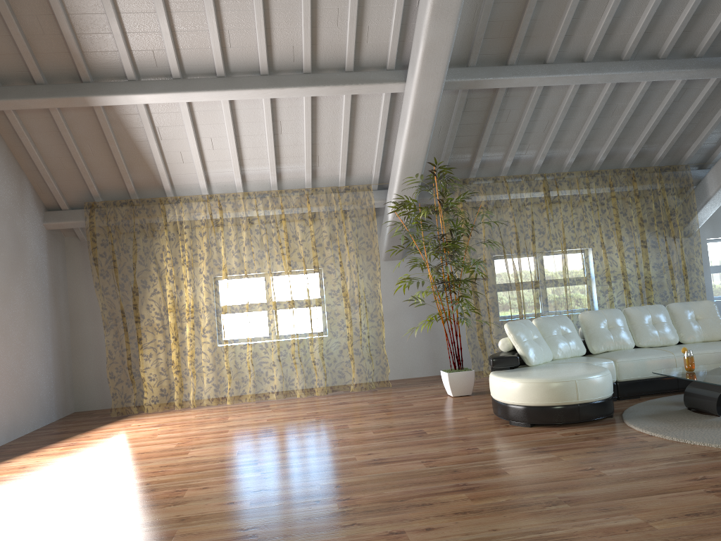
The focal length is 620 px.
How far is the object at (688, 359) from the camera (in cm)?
489.2
